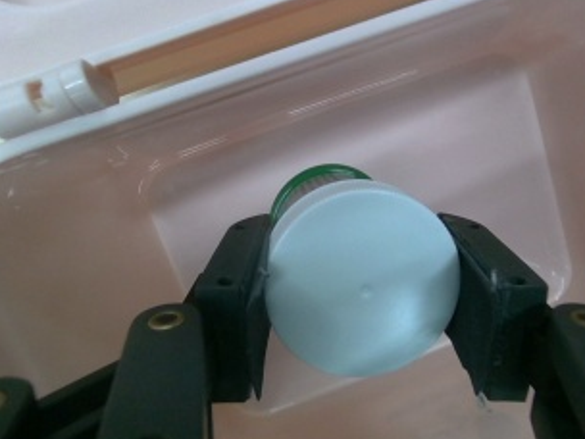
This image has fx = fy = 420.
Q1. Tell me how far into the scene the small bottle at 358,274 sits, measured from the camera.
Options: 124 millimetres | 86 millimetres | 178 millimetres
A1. 86 millimetres

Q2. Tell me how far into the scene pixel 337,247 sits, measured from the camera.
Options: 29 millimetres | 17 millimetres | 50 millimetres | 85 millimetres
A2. 85 millimetres

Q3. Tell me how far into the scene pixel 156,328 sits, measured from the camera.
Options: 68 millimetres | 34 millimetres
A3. 68 millimetres

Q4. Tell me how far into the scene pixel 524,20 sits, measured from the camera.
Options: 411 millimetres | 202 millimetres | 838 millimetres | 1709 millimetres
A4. 202 millimetres

